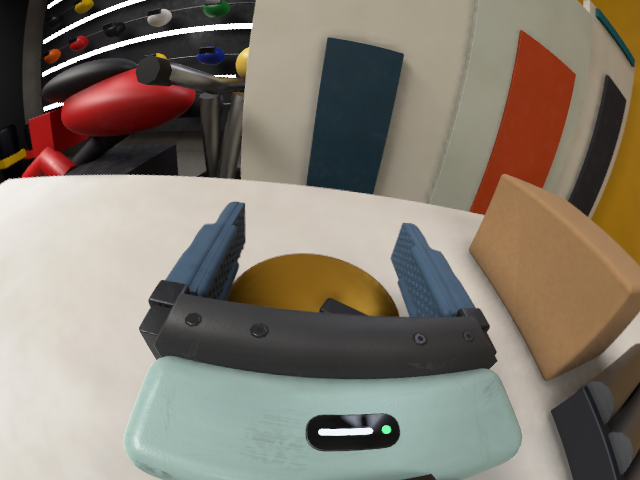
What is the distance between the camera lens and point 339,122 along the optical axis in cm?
61.2

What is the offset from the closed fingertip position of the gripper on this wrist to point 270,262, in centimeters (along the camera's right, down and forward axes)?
(-3.3, 1.9, 0.3)

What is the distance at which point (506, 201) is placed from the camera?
0.236 m

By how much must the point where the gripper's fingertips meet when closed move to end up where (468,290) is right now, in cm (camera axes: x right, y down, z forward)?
(16.2, 6.1, 8.9)

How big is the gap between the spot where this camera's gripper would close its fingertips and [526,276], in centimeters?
21.8

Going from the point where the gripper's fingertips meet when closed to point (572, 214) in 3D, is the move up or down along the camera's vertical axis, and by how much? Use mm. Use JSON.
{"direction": "up", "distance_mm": 24}

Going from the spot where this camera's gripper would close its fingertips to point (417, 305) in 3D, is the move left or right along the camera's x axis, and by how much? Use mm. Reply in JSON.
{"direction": "right", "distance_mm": 46}

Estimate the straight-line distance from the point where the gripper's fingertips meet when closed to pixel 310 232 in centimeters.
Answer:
14.0

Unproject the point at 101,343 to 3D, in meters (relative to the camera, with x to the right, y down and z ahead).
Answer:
(-0.164, 0.078, 0.128)

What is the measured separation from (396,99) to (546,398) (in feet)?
2.321

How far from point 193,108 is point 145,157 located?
0.982 ft

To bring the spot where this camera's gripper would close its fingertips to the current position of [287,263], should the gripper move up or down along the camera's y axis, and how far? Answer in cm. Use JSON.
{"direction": "down", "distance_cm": 2.0}

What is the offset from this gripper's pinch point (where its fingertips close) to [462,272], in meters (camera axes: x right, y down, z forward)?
(0.169, 0.044, 0.115)

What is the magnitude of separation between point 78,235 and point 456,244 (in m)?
0.509

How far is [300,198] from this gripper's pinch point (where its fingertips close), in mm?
220

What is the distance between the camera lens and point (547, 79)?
0.473m

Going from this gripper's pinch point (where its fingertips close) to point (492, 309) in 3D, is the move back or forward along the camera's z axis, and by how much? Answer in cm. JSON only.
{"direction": "forward", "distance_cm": 6.7}

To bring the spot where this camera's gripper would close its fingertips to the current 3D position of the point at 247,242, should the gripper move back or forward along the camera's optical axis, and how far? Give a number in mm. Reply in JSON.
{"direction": "forward", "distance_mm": 106}

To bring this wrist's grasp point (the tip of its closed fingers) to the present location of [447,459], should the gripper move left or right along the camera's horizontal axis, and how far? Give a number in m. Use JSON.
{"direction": "right", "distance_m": 0.024}

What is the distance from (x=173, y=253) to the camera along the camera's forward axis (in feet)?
0.741
